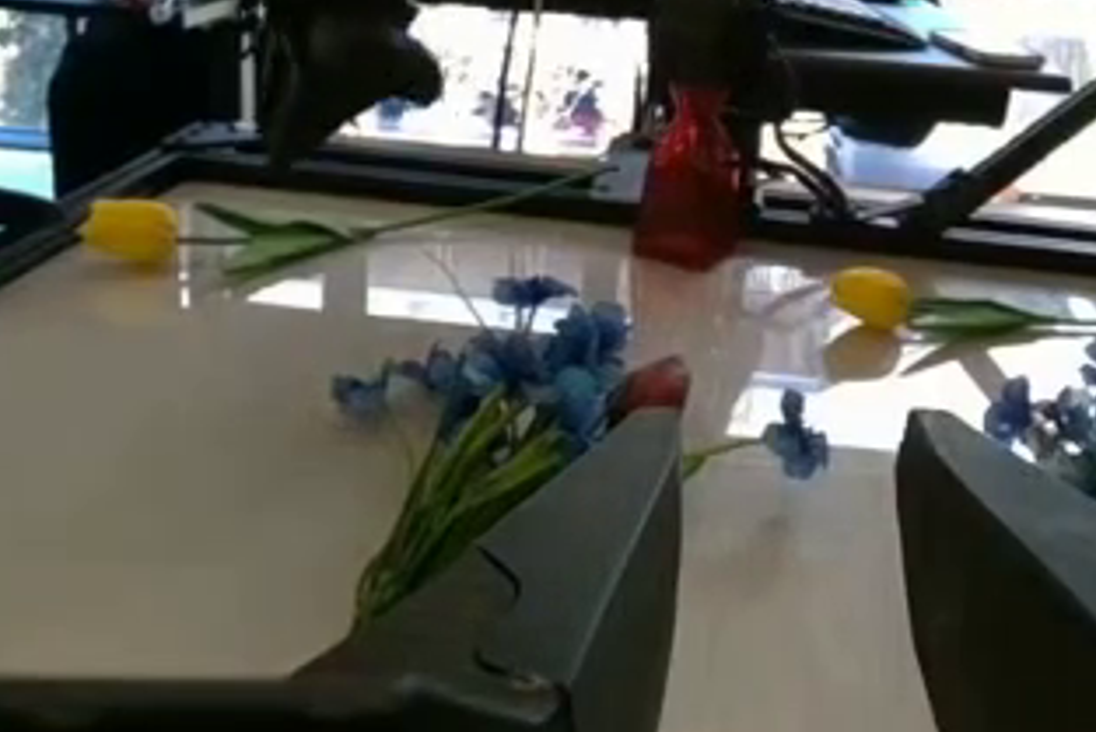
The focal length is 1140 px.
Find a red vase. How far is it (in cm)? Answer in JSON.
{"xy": [688, 215], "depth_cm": 70.1}
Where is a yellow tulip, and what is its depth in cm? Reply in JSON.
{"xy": [134, 225], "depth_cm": 60.1}
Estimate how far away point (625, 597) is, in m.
0.071
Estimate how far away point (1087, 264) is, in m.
0.768
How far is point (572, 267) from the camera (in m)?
0.678
